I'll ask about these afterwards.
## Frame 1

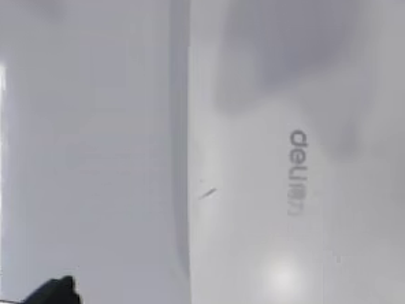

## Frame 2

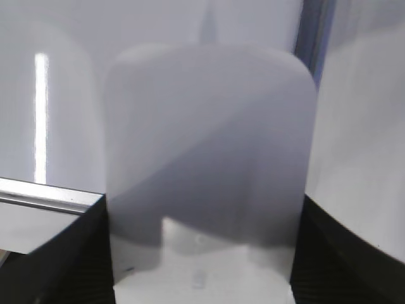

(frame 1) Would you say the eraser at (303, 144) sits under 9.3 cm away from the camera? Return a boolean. false
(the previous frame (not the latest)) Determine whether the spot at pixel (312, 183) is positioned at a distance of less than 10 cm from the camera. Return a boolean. false
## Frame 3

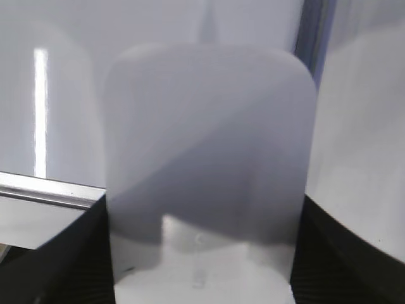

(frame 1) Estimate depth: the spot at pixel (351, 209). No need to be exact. 17 cm
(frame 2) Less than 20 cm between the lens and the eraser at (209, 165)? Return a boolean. true
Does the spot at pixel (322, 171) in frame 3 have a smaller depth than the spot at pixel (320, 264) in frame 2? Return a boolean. false
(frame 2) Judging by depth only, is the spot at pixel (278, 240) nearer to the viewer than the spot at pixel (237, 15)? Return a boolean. true
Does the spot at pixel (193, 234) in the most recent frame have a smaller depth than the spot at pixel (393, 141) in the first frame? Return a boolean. true
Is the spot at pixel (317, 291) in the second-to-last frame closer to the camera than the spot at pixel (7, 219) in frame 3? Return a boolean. true
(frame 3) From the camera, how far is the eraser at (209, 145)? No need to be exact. 9 cm
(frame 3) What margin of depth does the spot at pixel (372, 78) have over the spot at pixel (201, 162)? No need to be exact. 10 cm
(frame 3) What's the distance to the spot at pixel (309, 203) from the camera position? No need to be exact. 10 cm
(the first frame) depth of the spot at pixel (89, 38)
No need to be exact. 22 cm
